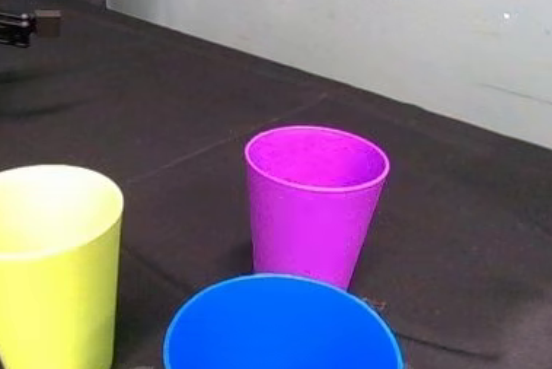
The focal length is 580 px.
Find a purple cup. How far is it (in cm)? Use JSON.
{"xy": [309, 222], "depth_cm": 23.9}
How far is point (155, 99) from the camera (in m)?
0.529
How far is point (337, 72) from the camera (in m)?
0.908
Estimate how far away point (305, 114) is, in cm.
51.2
